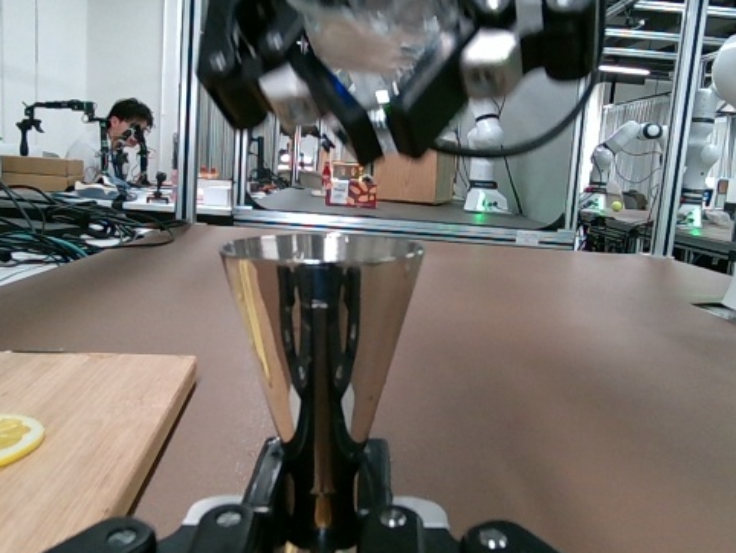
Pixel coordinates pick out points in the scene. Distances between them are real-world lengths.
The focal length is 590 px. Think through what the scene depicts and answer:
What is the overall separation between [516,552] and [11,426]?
0.290 metres

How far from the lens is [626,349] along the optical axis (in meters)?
0.623

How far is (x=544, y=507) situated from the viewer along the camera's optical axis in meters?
0.310

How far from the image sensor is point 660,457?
376mm

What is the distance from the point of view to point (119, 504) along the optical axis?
0.257 meters

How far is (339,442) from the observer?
5.37 inches

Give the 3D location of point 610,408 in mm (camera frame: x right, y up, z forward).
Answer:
(183, -100, 452)

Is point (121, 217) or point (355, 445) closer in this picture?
point (355, 445)

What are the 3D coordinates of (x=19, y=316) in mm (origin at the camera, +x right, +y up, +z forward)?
(-336, -39, 565)

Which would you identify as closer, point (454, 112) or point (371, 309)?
point (371, 309)

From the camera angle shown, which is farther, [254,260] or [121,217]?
[121,217]

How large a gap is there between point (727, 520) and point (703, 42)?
1.431 m

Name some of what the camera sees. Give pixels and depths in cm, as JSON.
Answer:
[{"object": "jigger", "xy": [324, 329], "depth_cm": 12.4}]

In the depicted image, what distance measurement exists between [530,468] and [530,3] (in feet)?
0.841

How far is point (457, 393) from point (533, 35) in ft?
1.005

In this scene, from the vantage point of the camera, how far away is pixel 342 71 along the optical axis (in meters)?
0.231

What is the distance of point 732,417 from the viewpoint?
45.4cm

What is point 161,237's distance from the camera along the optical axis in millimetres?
1186
